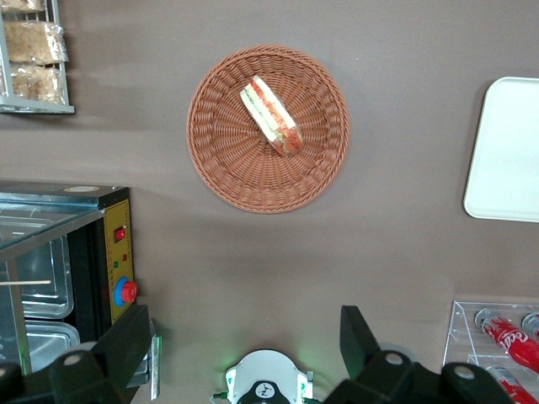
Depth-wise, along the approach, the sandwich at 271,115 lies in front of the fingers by 15.4 inches.
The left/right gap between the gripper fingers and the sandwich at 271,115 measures 0.6 inches to the right.
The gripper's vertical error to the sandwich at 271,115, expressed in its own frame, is 5.3 inches up.
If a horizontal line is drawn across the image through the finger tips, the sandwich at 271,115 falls above it.
